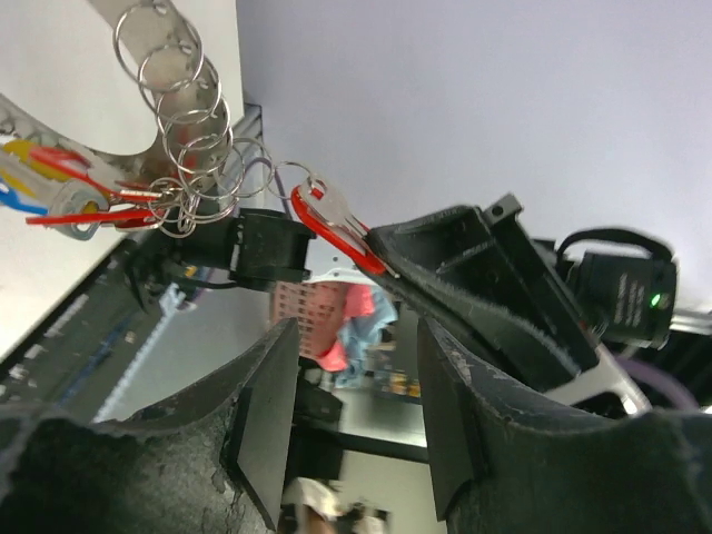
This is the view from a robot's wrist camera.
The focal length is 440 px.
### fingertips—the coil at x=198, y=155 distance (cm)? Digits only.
9.0

